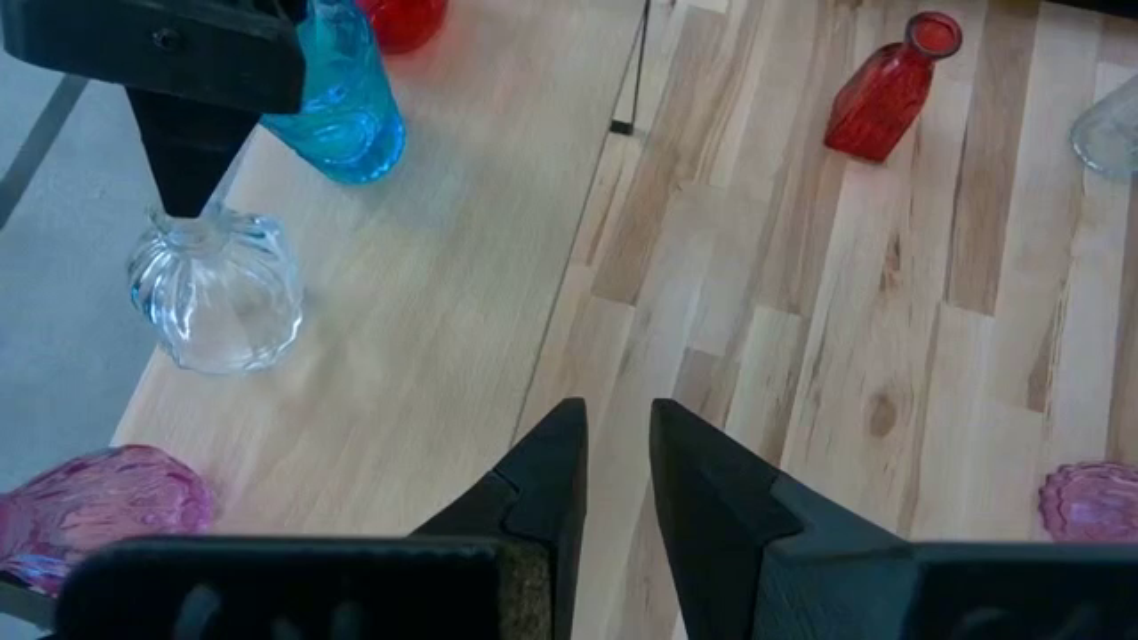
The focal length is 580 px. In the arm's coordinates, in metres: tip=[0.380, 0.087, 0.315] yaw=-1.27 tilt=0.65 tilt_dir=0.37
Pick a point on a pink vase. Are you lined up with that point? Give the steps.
Pink vase: pixel (89, 516)
Spot straight below the gripper: (614, 483)
Offset right in the image ≈ -0.207 m
Offset up in the image ≈ -0.020 m
Image right, in the arm's axes = (cos(yaw), sin(yaw)) = (cos(-1.27), sin(-1.27)) = (0.296, -0.955)
Image up, in the arm's axes = (-sin(yaw), cos(yaw)) = (0.955, 0.296)
Move = offset right * image right + offset up * image up = -0.207 * (0.296, -0.955) + (-0.020) * (0.955, 0.296) = (-0.080, 0.192) m
Target = tip + move = (0.380, 0.087) + (-0.080, 0.192) = (0.300, 0.279) m
Distance to move = sqrt((-0.080)^2 + 0.192^2) = 0.208 m
Lined up (within 0.02 m)? 0.208 >= 0.02, so no
